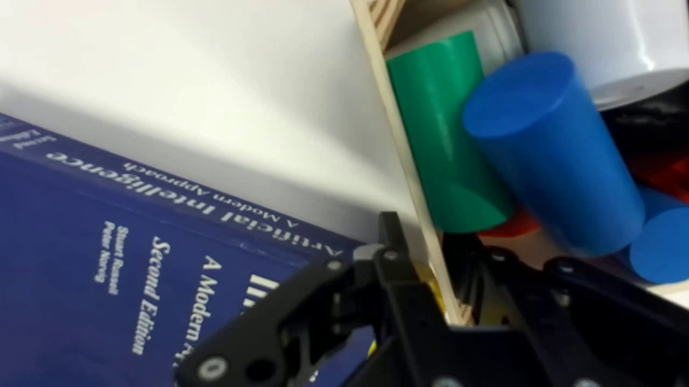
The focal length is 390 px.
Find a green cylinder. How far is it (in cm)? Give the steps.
Location: (436, 73)
Opposite edges: (428, 44), (479, 230)
Size in the image = sqrt((479 - 428)**2 + (230 - 44)**2) = 193 px
True size ~ 6.2 cm
Distance from the camera = focal length * true size / size in the image = 390 * 6.2 / 193 = 12.5 cm
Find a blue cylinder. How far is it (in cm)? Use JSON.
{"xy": [534, 124], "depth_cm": 10.1}
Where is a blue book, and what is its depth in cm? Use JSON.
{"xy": [142, 256], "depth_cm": 16.8}
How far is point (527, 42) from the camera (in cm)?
12.4
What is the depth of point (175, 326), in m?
0.177
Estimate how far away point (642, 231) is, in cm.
12.7
